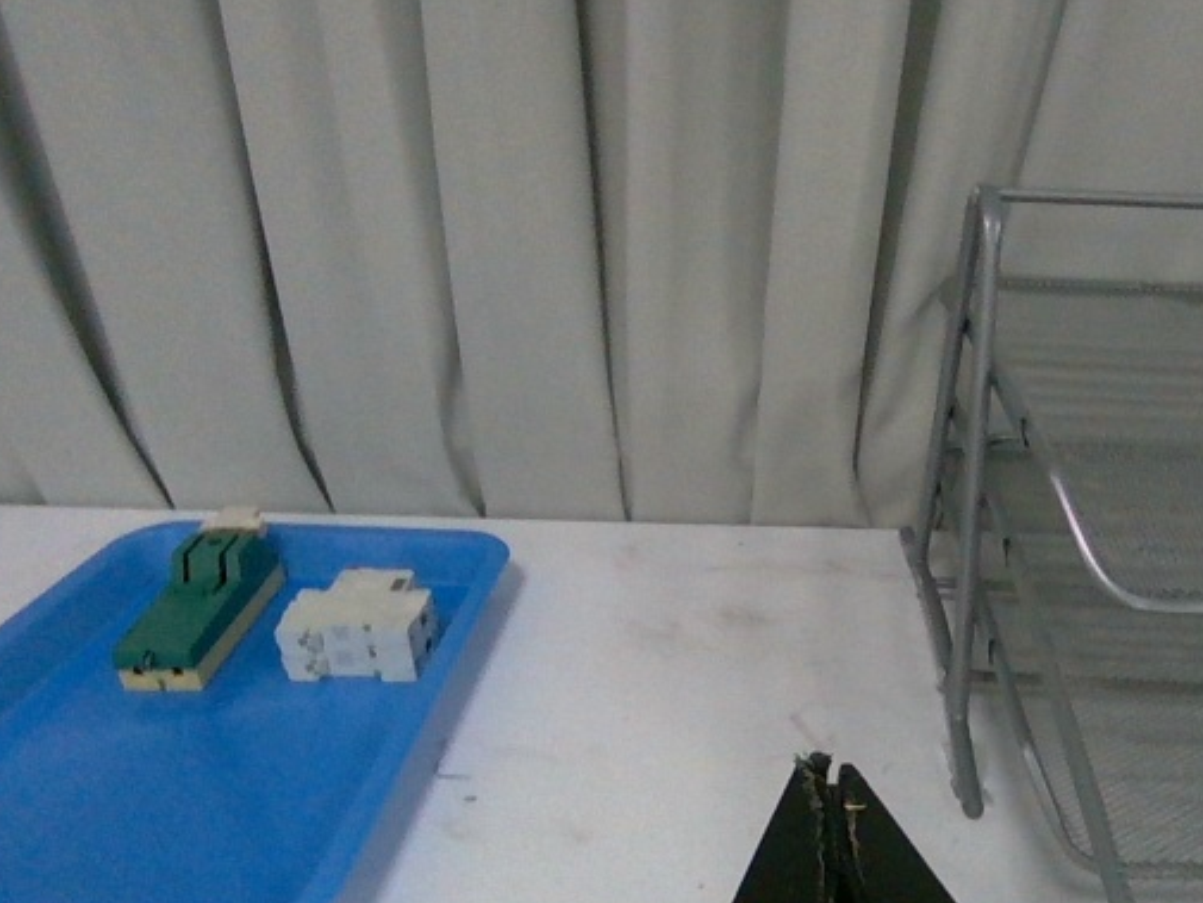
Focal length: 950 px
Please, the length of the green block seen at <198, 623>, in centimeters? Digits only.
12.2
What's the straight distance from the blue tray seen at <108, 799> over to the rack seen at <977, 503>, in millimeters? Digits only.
446
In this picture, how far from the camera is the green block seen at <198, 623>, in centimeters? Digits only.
52.9
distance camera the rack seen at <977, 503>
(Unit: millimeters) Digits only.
444
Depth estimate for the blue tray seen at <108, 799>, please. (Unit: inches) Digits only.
18.2
